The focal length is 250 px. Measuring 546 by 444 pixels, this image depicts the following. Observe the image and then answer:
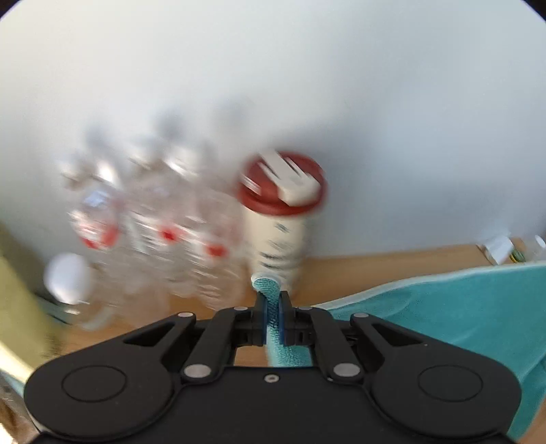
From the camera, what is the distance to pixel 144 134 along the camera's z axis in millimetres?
206

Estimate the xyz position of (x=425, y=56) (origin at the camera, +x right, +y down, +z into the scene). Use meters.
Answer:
(0.160, -0.184, 0.190)

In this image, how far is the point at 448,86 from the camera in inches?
8.46

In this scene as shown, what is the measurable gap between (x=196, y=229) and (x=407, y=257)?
1.085 ft

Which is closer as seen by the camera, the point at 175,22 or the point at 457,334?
the point at 175,22

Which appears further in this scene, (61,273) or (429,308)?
(429,308)

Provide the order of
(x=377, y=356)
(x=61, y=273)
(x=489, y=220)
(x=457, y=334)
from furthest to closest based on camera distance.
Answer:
(x=489, y=220) > (x=457, y=334) > (x=61, y=273) > (x=377, y=356)

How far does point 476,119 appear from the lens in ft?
0.817

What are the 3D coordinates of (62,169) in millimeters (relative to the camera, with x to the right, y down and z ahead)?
(-230, -64, 201)

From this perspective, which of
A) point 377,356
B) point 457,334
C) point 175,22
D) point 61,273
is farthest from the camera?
point 457,334

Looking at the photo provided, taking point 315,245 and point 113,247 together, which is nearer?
point 113,247

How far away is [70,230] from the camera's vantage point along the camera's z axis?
310mm

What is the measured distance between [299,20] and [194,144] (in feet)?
0.493

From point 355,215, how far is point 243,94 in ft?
0.688

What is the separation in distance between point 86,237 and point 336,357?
1.005 feet

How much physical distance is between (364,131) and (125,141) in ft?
0.797

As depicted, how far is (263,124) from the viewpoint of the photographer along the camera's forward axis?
0.226 metres

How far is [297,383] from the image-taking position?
54mm

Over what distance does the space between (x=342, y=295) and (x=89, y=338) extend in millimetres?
357

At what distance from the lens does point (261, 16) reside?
0.156 m

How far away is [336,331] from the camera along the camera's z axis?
8.0cm

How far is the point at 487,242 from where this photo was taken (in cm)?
38.6

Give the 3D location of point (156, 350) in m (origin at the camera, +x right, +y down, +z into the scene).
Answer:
(-0.034, 0.035, 0.062)
